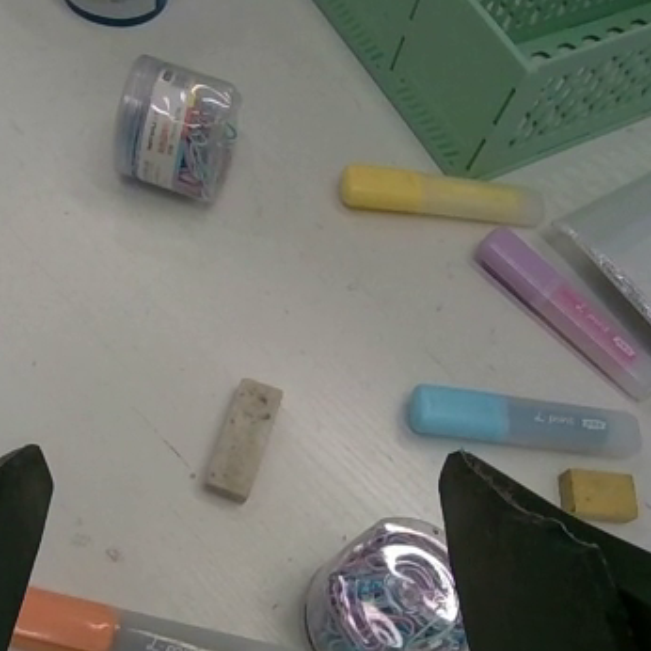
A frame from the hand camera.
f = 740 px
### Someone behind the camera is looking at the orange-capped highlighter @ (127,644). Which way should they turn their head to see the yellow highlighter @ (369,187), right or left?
right

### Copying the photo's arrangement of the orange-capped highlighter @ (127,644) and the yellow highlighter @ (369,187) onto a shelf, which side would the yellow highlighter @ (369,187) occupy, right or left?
right

